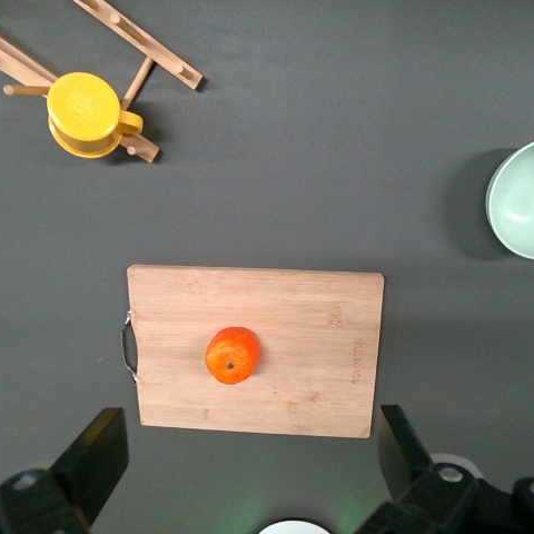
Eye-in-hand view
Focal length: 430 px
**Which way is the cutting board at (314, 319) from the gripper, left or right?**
right

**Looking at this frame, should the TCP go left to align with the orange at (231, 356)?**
yes

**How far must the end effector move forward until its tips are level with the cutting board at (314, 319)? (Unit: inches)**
roughly 15.7 inches

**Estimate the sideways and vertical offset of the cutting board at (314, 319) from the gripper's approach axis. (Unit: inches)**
2.1 inches right and 1.4 inches down

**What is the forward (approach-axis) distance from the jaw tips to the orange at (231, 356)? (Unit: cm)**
roughly 35.8 centimeters

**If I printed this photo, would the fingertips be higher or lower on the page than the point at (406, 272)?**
lower

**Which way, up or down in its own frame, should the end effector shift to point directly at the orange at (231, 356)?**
down

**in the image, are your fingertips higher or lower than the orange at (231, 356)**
lower

